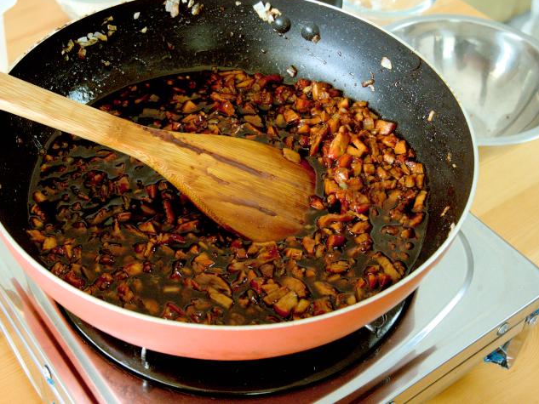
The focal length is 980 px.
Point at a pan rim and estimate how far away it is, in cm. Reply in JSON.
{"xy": [237, 328], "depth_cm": 48.0}
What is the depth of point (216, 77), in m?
0.733
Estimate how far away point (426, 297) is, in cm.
60.4
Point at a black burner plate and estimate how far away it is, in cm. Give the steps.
Pixel: (242, 369)
Opposite edges: (99, 351), (387, 333)
Size in pixels = sqrt((387 - 99)**2 + (351 - 333)**2) = 289 px
True size ~ 16.6 cm
Distance = focal length * true size / size in pixels = 980 * 16.6 / 289 = 56.3 cm
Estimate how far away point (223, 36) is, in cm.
73.7
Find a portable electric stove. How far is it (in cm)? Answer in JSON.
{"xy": [336, 371], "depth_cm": 56.2}
